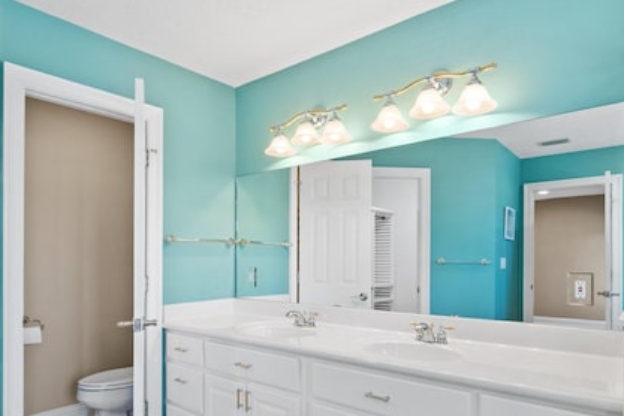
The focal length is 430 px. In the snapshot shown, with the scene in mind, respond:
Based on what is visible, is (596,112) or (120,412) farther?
(120,412)

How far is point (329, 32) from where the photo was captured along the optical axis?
95.4 inches

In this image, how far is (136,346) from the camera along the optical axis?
1.88m

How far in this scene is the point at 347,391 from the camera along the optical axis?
1621mm

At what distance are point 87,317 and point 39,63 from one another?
192cm

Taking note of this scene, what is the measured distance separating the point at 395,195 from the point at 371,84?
62cm

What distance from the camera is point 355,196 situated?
242 cm

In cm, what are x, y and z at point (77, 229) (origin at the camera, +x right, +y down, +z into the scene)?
(-177, 18, 331)

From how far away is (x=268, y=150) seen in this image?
2786mm

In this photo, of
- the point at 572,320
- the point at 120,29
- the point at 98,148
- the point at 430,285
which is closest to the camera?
the point at 572,320

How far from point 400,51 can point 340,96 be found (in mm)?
420

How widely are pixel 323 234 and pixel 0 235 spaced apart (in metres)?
1.60

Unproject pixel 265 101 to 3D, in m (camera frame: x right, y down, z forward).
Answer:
(-0.30, -0.70, 2.96)

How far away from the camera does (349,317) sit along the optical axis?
7.71ft

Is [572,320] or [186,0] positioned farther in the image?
[186,0]

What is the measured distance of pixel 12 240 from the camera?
2.06 metres

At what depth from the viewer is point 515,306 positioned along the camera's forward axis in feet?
5.81

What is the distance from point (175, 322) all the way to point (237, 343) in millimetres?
698

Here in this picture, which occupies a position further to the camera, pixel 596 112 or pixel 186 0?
pixel 186 0

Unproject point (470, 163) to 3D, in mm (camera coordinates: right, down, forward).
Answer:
(735, -198, 1996)

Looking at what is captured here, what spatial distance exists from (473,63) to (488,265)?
91 cm

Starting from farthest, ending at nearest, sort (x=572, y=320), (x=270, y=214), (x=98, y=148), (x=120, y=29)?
(x=98, y=148)
(x=270, y=214)
(x=120, y=29)
(x=572, y=320)

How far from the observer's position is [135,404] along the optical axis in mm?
1832
